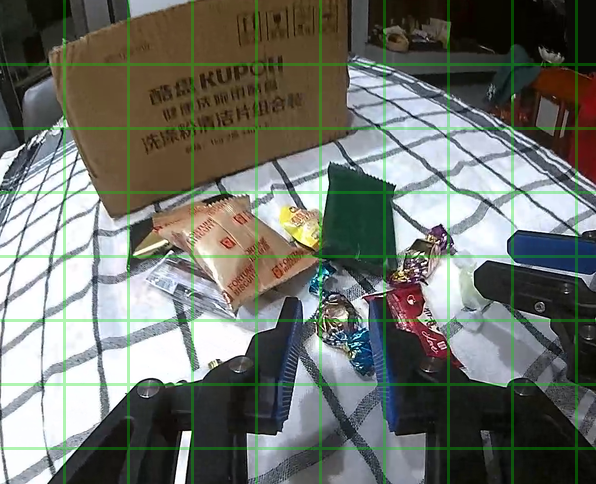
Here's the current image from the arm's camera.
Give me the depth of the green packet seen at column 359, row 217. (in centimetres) 19.2 centimetres
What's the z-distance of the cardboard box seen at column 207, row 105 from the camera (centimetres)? 21.1 centimetres
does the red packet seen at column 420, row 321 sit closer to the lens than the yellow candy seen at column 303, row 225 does yep
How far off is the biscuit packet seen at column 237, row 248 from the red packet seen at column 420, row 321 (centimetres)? 9.6 centimetres
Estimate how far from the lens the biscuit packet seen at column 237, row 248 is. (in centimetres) 15.6 centimetres
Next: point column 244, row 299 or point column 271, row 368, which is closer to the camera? point column 271, row 368
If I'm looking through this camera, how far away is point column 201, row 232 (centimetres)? 15.8 centimetres
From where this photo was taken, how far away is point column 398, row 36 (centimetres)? 185.7 centimetres
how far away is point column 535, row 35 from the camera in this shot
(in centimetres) 223.7 centimetres
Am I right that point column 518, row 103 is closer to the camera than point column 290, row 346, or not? nope
